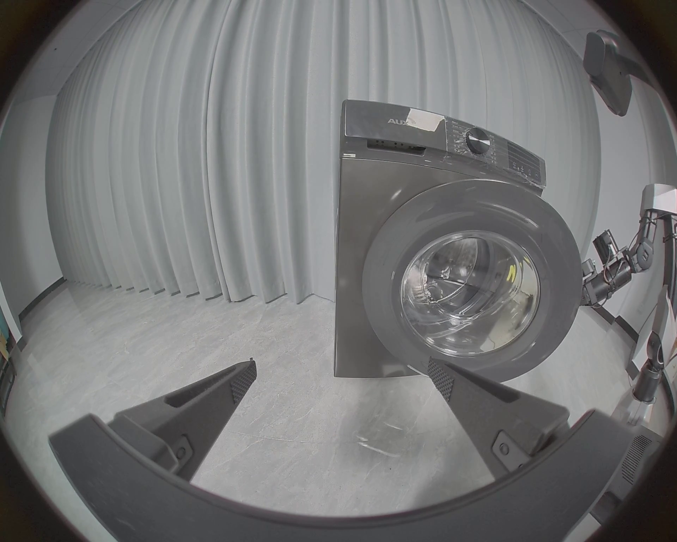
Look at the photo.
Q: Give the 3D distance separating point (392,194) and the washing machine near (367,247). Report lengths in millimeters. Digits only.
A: 128
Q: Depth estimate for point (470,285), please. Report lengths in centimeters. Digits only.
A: 50.0
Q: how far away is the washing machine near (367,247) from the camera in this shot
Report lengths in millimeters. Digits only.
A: 413
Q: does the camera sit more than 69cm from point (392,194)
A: No.
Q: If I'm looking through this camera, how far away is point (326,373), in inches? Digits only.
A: 26.5
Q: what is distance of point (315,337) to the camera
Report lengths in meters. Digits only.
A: 0.851
